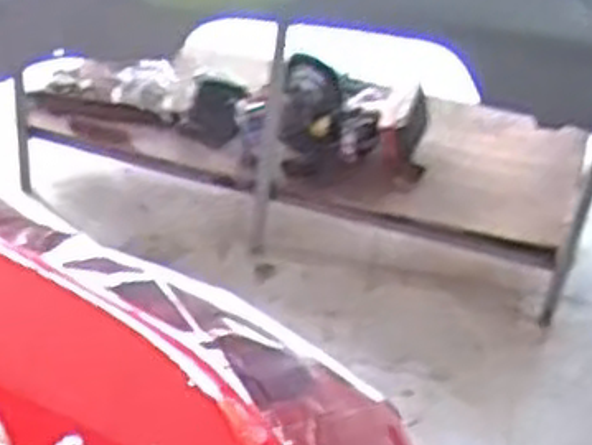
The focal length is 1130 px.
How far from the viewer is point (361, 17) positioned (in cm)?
207.6

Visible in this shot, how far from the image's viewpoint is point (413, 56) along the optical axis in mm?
2337

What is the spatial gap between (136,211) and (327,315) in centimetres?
48.4

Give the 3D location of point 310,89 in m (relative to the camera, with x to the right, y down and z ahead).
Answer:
(0.027, -0.257, 2.236)

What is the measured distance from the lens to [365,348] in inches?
78.29

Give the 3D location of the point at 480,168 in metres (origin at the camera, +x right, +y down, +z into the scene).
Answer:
(0.347, -0.100, 2.195)

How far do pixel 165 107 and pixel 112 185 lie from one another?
204 mm

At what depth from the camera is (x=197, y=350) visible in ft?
2.26

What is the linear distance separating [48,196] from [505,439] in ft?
3.39

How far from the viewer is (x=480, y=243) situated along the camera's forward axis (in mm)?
2096

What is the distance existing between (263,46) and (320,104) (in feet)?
0.52

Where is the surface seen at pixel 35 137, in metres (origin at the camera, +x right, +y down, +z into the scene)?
(-0.529, -0.173, 2.278)

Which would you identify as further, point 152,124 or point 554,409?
point 152,124

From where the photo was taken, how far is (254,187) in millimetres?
2142

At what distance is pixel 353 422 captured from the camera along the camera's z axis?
2.244 feet

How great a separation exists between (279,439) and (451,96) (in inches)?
67.96

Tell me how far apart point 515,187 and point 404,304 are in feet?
1.09

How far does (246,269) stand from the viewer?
2.18 meters

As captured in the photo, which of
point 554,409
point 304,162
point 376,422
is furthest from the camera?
point 304,162

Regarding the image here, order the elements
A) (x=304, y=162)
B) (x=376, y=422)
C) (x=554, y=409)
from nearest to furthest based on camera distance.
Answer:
(x=376, y=422)
(x=554, y=409)
(x=304, y=162)

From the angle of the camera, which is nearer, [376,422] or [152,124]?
[376,422]

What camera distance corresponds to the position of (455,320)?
1965mm

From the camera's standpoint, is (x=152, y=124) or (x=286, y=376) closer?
(x=286, y=376)
